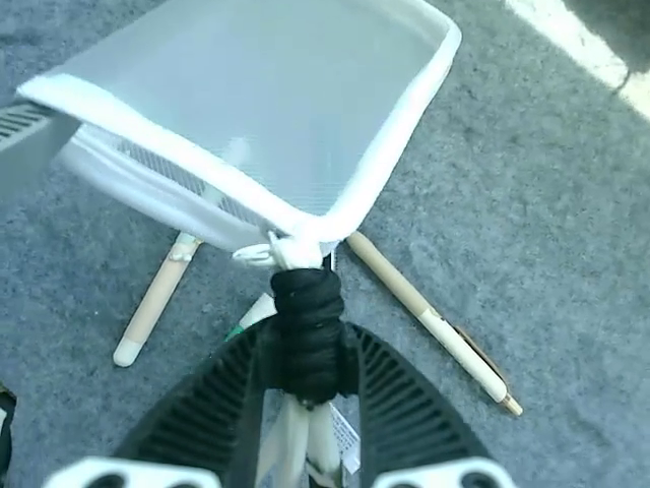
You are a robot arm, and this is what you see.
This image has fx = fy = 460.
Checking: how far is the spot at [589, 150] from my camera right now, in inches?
11.4 inches
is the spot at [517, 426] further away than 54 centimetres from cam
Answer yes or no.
no
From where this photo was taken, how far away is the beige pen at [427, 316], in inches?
10.1 inches
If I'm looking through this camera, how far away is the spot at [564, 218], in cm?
28.1 centimetres
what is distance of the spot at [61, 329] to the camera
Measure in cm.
25.1 centimetres
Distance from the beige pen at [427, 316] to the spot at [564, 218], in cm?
10.7 centimetres
